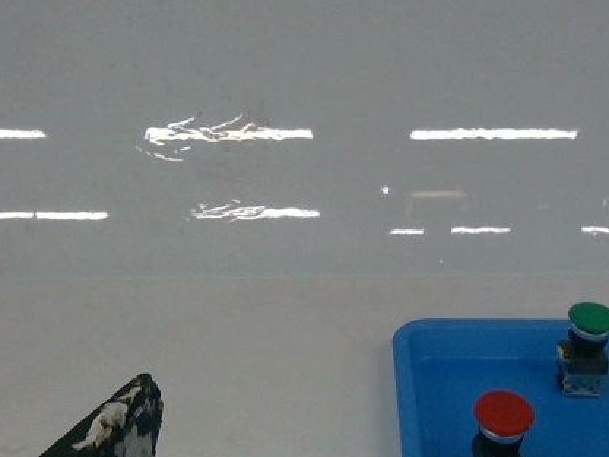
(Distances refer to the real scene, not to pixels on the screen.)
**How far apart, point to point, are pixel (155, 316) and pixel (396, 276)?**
26.2 centimetres

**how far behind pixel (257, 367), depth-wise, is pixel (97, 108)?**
15.6 centimetres

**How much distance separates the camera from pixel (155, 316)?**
61.3 centimetres

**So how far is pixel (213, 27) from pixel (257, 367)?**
37.7 centimetres

